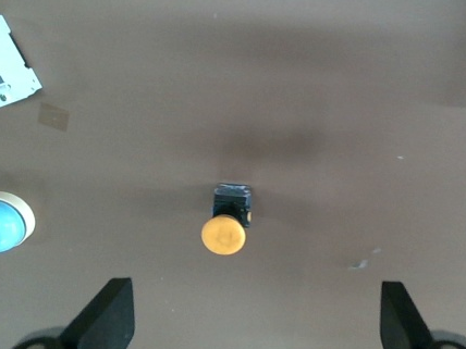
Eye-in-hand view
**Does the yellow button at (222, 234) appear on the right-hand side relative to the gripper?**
No

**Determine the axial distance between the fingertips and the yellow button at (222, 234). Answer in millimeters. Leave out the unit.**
208

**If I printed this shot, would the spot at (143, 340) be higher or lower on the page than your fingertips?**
Lower

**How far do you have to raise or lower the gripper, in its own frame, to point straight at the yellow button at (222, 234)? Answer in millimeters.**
down by 50

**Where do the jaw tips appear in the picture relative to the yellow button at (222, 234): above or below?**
Below

